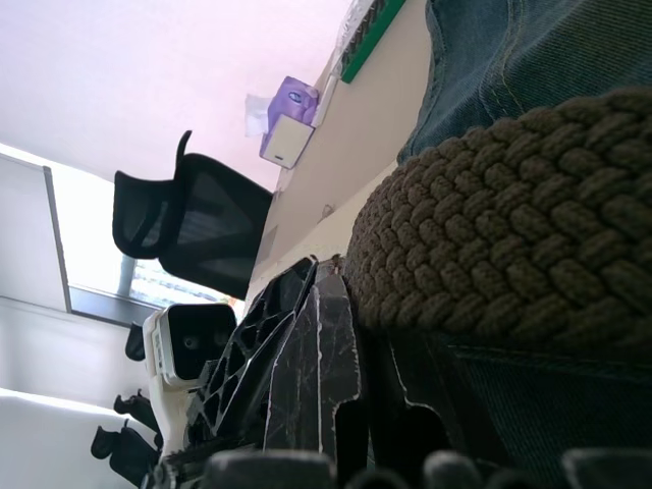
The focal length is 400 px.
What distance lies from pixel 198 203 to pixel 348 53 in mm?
658

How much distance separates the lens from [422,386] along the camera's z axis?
2.39 inches

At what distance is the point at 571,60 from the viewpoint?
14.7 cm

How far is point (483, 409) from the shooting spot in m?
0.061

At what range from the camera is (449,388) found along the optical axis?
2.43 inches

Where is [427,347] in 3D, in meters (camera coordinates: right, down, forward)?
(0.017, 0.018, 0.067)

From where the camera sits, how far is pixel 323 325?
0.069 meters

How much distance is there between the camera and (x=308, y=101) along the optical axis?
669 mm

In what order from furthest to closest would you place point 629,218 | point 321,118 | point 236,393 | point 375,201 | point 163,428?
1. point 321,118
2. point 163,428
3. point 236,393
4. point 375,201
5. point 629,218

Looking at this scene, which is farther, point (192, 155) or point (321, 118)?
point (192, 155)

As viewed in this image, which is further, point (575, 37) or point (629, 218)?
point (575, 37)

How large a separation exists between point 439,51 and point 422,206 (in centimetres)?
25.6

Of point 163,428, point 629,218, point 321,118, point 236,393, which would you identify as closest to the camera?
point 629,218

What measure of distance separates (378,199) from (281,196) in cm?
66.0

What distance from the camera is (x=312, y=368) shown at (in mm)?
62

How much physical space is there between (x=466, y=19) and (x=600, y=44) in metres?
0.141

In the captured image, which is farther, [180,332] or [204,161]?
[204,161]

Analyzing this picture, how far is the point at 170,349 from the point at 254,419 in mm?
87

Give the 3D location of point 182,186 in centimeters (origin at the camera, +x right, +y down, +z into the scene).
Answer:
(-35.6, -13.8, 99.2)

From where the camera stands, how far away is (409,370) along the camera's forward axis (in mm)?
63

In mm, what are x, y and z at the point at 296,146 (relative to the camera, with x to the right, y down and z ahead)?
(-48, -159, 661)

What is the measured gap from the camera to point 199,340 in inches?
7.92

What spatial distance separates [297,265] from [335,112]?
44.4 cm
